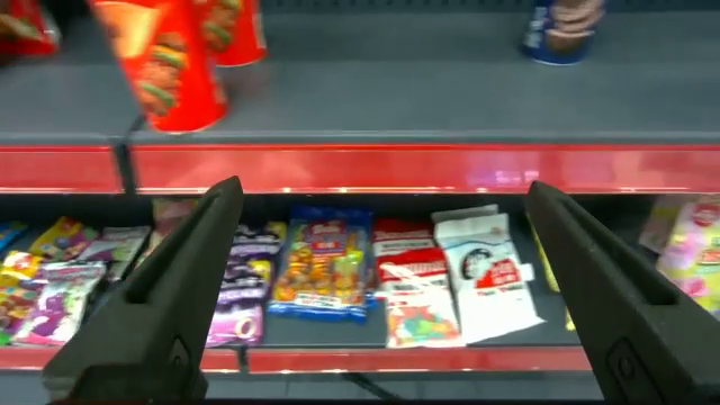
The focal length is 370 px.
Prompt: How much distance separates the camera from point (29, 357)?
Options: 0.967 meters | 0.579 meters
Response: 0.579 meters

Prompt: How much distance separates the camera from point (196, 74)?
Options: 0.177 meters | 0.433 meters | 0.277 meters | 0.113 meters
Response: 0.277 meters

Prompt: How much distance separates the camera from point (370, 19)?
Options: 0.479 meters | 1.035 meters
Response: 0.479 meters

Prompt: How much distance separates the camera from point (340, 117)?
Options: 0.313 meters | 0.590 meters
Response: 0.313 meters

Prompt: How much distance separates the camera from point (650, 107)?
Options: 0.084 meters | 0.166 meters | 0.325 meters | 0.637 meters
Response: 0.325 meters

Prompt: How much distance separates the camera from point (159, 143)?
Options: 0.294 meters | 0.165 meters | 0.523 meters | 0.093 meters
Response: 0.294 meters

